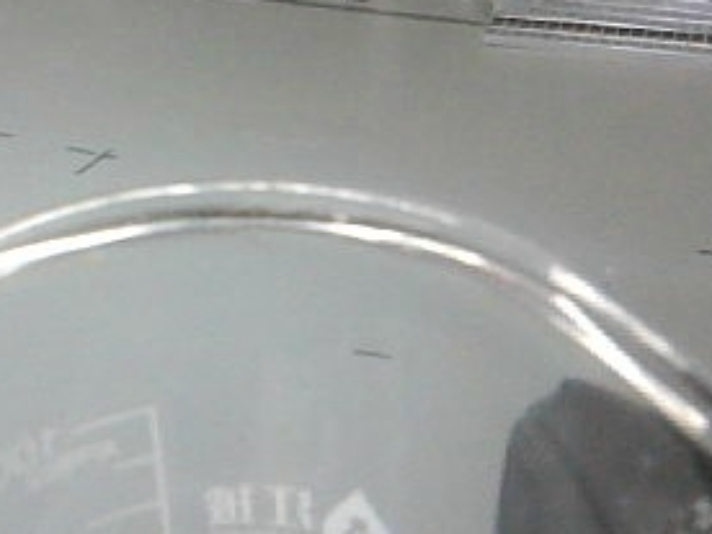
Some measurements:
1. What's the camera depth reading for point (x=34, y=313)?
110 mm
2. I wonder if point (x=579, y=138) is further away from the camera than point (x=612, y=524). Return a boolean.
True
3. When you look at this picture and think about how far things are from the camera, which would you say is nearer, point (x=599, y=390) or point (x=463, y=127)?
Point (x=599, y=390)
